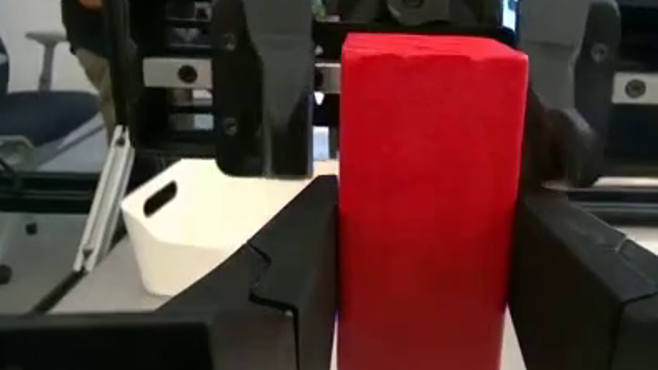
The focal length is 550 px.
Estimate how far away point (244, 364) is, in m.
0.044
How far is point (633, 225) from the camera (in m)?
0.572
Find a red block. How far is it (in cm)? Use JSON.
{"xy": [432, 87], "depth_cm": 8.7}
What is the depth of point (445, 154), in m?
0.090
